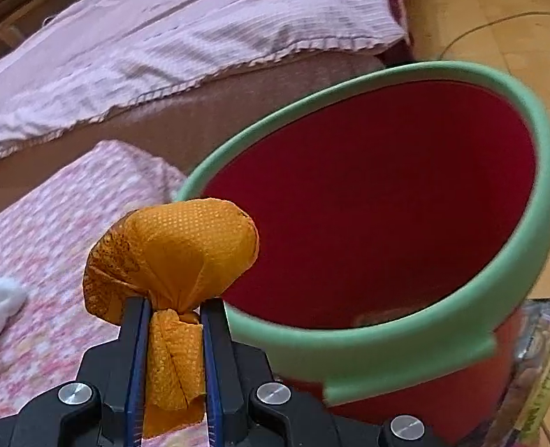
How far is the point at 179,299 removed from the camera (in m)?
0.114

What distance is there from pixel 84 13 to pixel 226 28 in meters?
1.821

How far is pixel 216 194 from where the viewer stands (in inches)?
12.43

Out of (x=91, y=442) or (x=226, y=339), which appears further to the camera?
(x=226, y=339)

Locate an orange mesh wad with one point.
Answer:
(171, 262)

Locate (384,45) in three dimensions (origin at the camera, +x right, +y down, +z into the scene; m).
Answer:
(0.194, -0.289, 0.667)

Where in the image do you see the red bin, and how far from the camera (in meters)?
(391, 336), 0.165 meters

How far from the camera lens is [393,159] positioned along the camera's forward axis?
0.360 metres

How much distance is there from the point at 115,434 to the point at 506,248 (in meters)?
0.162

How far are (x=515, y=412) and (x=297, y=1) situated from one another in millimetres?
722

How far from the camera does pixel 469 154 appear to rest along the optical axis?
0.306 m

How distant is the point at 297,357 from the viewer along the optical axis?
0.180 metres

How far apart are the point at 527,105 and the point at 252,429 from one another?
8.86 inches

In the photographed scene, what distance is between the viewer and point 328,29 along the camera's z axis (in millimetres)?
686

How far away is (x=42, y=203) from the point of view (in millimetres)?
422

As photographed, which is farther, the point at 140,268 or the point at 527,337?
the point at 527,337

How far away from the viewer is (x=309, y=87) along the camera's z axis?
73.6cm

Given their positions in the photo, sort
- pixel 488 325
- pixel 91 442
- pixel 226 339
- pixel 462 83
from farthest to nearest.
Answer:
pixel 462 83 → pixel 488 325 → pixel 226 339 → pixel 91 442

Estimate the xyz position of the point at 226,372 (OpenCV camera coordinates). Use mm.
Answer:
(-9, 31, 87)
